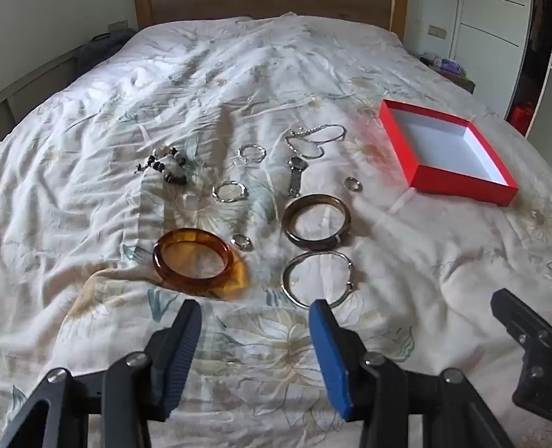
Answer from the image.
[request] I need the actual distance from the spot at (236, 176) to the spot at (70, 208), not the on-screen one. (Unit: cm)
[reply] 22.7
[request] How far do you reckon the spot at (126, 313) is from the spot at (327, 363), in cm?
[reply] 15.3
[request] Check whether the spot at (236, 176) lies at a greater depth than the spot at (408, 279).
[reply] yes
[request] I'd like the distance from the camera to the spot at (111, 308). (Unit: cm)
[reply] 17.2
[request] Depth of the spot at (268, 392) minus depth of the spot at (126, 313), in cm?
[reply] -2.5
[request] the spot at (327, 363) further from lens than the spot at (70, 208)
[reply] no
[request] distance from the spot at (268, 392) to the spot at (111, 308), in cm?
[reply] 12.5
